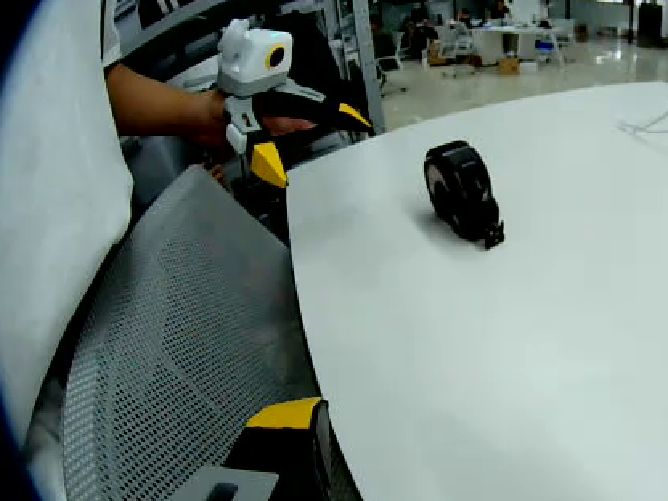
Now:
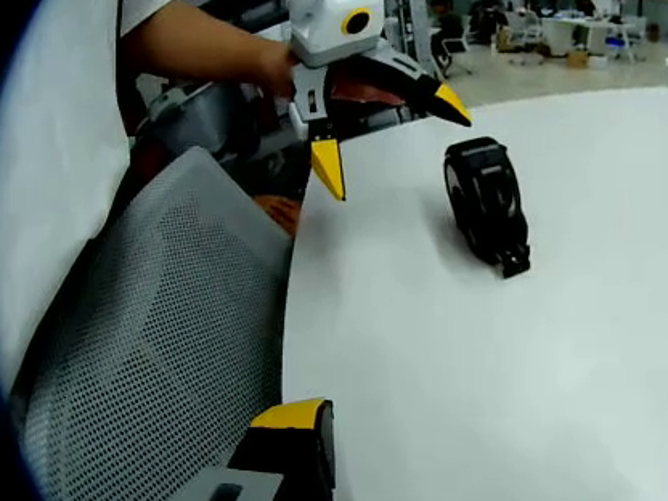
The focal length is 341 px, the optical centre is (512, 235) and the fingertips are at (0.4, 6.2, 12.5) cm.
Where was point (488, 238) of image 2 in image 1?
[469, 220]
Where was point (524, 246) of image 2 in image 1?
[498, 222]
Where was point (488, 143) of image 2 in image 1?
[462, 145]
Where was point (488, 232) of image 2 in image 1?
[469, 214]
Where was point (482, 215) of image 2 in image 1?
[464, 201]
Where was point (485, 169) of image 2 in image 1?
[464, 164]
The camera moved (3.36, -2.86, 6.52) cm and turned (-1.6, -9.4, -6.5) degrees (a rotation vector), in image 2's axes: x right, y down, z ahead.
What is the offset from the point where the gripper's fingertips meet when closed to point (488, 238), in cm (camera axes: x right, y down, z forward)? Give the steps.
Same point in image 1: (469, 220)
Lens distortion: small
Corrected for the turn = (469, 220) rotated by (1.6, 9.4, 6.5) degrees = (528, 209)
Shift in x = 528 - 488 = 40 px
Pixels from centre = 528 - 512 = 16 px
Depth = (focal length * move right - pixels from centre * move ahead) / shift = (341 * 3.36 - 16 * 6.52) / 40 = (1145.76 - 104.32) / 40 = 1041.44 / 40 = 26.0 cm
Right of the camera = (x - centre x) * depth / focal length = (488 - 512) * 26.0 / 341 = -1.8 cm
Down from the camera = (y - centre y) * depth / focal length = (238 - 235) * 26.0 / 341 = 0.2 cm
From the fingertips = (right, down, depth) - fingertips = (-1.8, 0.2, 26.0) - (0.4, 6.2, 12.5) = (-2.2, -6.0, 13.5) cm
If I closed now, would that point be between the fingertips? no
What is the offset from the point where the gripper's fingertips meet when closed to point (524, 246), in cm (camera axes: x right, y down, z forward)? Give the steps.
Same point in image 1: (498, 222)
Lens distortion: small
Corrected for the turn = (498, 222) rotated by (1.6, 9.4, 6.5) degrees = (556, 214)
Shift in x = 556 - 524 = 32 px
Pixels from centre = 556 - 512 = 44 px
Depth = (focal length * move right - pixels from centre * move ahead) / shift = (341 * 3.36 - 44 * 6.52) / 32 = (1145.76 - 286.88) / 32 = 858.88 / 32 = 26.8 cm
Right of the camera = (x - centre x) * depth / focal length = (524 - 512) * 26.8 / 341 = 0.9 cm
Down from the camera = (y - centre y) * depth / focal length = (246 - 235) * 26.8 / 341 = 0.9 cm
From the fingertips = (right, down, depth) - fingertips = (0.9, 0.9, 26.8) - (0.4, 6.2, 12.5) = (0.5, -5.3, 14.3) cm
If I closed now, would that point be between the fingertips? no
